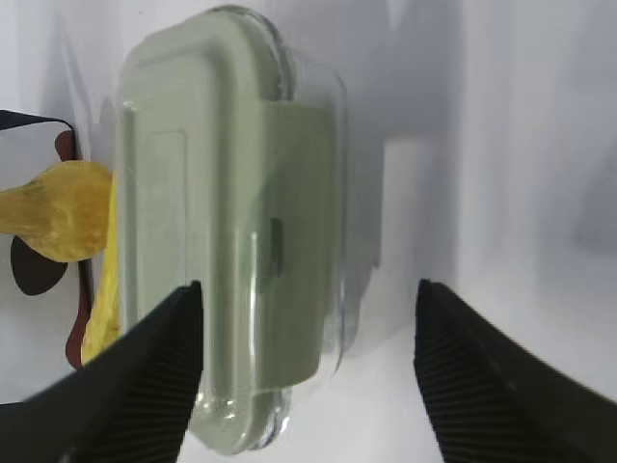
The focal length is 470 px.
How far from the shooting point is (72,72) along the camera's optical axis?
1.346 ft

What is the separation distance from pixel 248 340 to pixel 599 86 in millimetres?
117

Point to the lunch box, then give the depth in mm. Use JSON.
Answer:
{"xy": [227, 242], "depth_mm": 141}

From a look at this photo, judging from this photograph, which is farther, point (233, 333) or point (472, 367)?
point (233, 333)

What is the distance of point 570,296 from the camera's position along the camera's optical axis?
0.13 meters

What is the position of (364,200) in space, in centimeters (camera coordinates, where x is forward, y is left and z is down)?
(18.1, -2.1, -0.5)

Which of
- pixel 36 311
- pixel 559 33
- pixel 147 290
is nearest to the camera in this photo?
pixel 559 33

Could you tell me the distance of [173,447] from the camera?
9.7cm

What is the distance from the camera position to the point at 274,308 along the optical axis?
0.14 metres

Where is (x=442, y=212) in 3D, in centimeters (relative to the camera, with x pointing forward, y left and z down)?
(15.7, -4.3, 0.0)

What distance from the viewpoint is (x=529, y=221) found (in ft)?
0.45

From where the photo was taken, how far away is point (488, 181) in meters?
0.14

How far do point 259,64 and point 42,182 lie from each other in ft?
0.77

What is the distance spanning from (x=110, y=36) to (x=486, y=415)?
0.36 m

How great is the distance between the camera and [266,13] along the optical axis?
218 mm

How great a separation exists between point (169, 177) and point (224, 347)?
0.201 feet

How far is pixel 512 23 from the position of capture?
138mm
